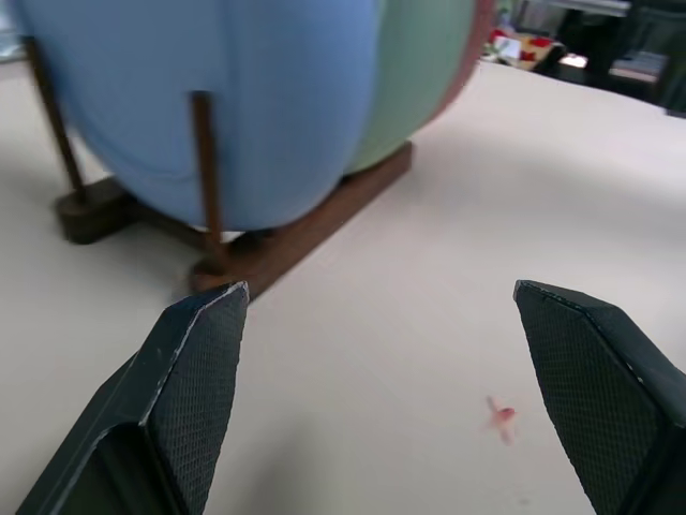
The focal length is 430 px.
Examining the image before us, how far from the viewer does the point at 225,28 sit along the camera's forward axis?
4.76 inches

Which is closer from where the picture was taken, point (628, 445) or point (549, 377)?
point (628, 445)

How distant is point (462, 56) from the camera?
212 mm

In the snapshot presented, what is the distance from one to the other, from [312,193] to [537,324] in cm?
10.5

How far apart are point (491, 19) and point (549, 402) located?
0.21m

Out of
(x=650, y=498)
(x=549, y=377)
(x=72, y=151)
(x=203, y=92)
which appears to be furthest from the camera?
(x=72, y=151)

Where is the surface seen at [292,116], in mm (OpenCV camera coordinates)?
(-17, -47, 138)

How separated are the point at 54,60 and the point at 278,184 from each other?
11.0cm

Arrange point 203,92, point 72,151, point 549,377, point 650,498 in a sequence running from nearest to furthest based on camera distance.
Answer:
point 650,498 → point 549,377 → point 203,92 → point 72,151

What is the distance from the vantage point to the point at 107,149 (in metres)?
0.19

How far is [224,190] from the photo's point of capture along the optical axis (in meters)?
0.17

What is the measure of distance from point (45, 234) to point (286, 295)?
5.34 inches

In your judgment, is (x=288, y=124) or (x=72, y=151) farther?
(x=72, y=151)

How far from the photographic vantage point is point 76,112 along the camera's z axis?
18.7cm

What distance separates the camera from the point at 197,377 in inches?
2.83

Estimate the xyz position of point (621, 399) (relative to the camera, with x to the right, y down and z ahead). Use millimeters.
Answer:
(43, 21, 65)

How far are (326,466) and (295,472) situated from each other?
11mm

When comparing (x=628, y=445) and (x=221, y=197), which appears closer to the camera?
(x=628, y=445)

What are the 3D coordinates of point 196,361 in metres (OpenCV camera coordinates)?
(-0.025, 0.017, 0.072)

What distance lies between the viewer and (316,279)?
0.23 m

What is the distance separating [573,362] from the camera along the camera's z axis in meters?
0.08

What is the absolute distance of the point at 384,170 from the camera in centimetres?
29.0
